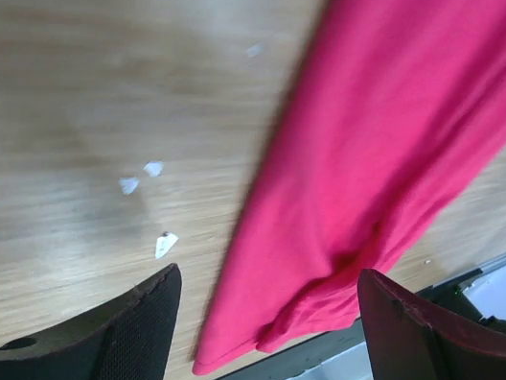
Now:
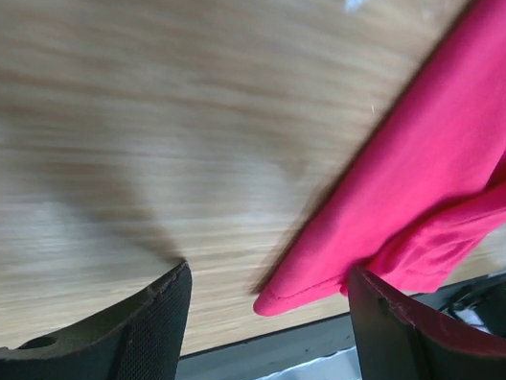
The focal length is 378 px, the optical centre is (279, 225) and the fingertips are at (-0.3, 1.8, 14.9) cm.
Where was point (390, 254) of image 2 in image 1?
[283, 320]
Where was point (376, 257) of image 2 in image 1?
[275, 323]
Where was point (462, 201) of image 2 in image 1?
[321, 282]
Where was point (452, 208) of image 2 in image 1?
[316, 287]
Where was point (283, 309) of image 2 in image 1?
[212, 368]
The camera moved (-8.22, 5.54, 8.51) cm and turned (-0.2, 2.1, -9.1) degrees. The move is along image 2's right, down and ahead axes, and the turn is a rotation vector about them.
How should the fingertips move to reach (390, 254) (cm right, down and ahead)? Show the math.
Same point in image 1: (283, 320)
Lens distortion: small
With the camera's turn undone = (283, 320) rotated by (0.2, -2.1, 9.1) degrees = (254, 317)
Disparity in x = 254 - 390 = -136 px
Pixels from centre = 254 - 279 = -25 px
Depth = (focal length * move right - pixels from centre * move ahead) / disparity = (378 * (-8.22) - (-25) * 8.51) / (-136) = (-3107.16 - (-212.75)) / (-136) = -2894.41 / (-136) = 21.3 cm
Right of the camera = (x - centre x) * depth / focal length = (390 - 279) * 21.3 / 378 = 6.3 cm
Down from the camera = (y - centre y) * depth / focal length = (254 - 225) * 21.3 / 378 = 1.6 cm
Offset = (right, down, depth) - fingertips = (6.3, 1.6, 21.3) - (-0.3, 1.8, 14.9) = (6.6, -0.2, 6.4) cm
Between the fingers? no
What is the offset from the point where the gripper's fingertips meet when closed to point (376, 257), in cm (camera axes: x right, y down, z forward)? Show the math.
Same point in image 1: (275, 323)
Lens distortion: small
With the camera's turn undone = (275, 323) rotated by (0.2, -2.1, 9.1) degrees = (246, 319)
Disparity in x = 246 - 376 = -130 px
Pixels from centre = 246 - 279 = -33 px
Depth = (focal length * move right - pixels from centre * move ahead) / disparity = (378 * (-8.22) - (-33) * 8.51) / (-130) = (-3107.16 - (-280.83)) / (-130) = -2826.33 / (-130) = 21.7 cm
Right of the camera = (x - centre x) * depth / focal length = (376 - 279) * 21.7 / 378 = 5.6 cm
Down from the camera = (y - centre y) * depth / focal length = (257 - 225) * 21.7 / 378 = 1.8 cm
Offset = (right, down, depth) - fingertips = (5.6, 1.8, 21.7) - (-0.3, 1.8, 14.9) = (5.9, 0.0, 6.8) cm
Between the fingers? no
